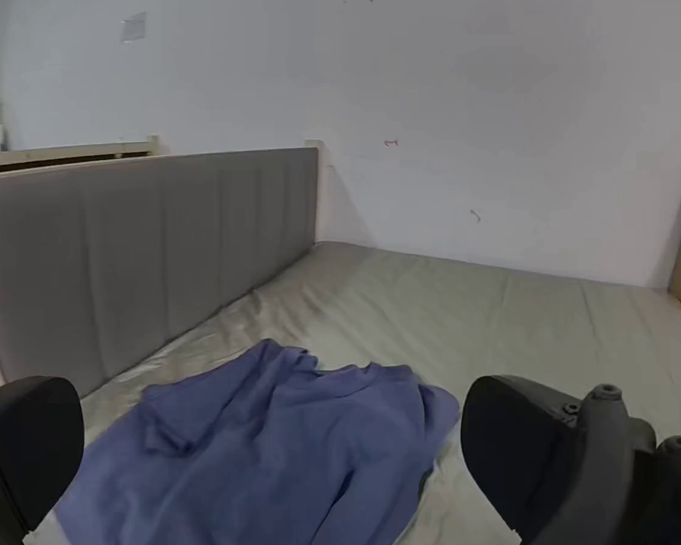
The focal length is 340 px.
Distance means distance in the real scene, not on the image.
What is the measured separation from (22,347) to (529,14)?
1547 mm

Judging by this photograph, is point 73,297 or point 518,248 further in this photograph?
point 518,248

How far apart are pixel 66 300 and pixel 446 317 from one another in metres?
0.768

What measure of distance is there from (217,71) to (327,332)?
1.226 meters

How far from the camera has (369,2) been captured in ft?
3.244

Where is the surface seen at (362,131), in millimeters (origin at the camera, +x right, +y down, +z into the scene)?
(91, -508, 1183)

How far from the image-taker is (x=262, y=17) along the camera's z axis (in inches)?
43.53

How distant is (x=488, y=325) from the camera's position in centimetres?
78.8

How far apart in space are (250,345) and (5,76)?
377.8 centimetres

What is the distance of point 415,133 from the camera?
1132 mm

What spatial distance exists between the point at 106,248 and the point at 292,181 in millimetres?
651

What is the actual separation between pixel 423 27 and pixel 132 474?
1387 mm

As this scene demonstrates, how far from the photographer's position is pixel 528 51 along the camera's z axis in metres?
0.908

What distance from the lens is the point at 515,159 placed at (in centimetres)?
106.1

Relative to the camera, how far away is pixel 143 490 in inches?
12.03

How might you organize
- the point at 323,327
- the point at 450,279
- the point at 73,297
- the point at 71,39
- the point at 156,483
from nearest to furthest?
the point at 156,483
the point at 73,297
the point at 323,327
the point at 450,279
the point at 71,39

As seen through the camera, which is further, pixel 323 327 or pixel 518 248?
pixel 518 248

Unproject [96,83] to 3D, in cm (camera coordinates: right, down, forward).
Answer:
(-143.7, -109.8, 145.8)

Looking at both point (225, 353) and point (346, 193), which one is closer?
point (225, 353)

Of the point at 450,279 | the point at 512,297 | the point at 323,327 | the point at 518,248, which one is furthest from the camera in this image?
the point at 518,248

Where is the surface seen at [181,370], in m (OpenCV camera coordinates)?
(-0.262, 0.177, 0.534)

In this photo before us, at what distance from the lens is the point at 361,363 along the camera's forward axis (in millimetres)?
626

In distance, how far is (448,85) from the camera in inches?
40.86
